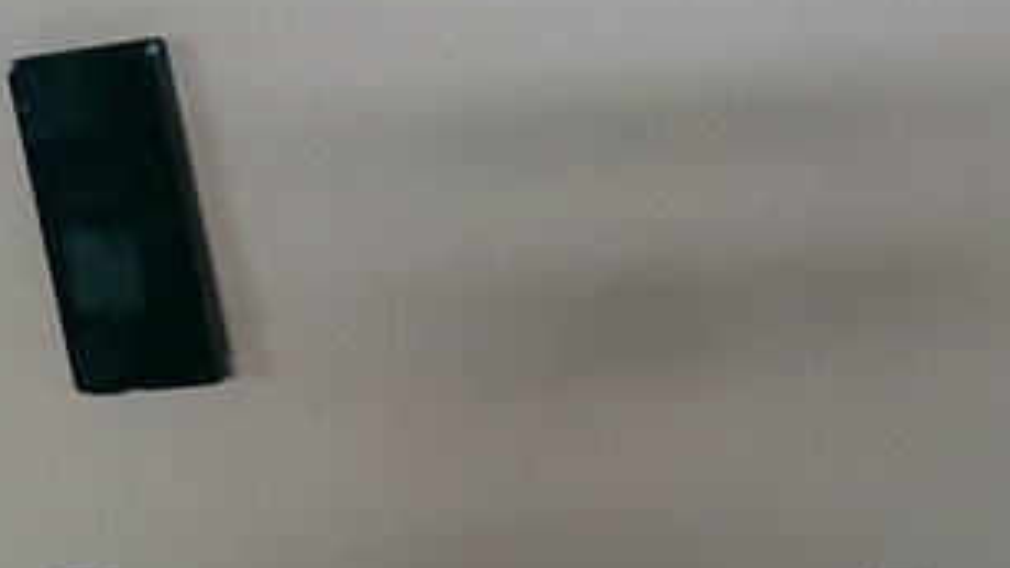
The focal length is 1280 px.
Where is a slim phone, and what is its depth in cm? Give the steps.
Location: (113, 216)
Edge pixels: (85, 52), (156, 388)
Size in pixels = sqrt((156 - 85)^2 + (388 - 52)^2) = 343 px
Physical size: about 15.4 cm
Distance = focal length * physical size / size in pixels = 1280 * 15.4 / 343 = 57.5 cm
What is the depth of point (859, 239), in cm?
53.9
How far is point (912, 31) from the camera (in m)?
0.521
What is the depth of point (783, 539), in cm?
56.8
